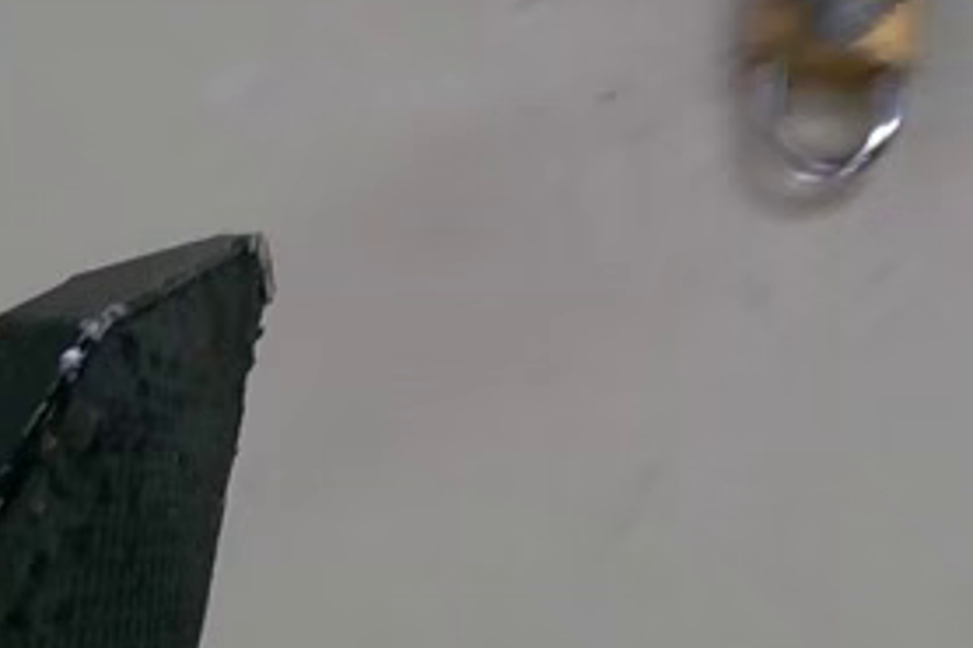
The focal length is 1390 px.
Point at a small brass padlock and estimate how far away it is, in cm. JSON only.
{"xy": [831, 29], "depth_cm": 19.2}
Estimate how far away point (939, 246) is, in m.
0.177
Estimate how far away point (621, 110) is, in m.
0.187
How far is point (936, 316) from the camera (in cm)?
17.2
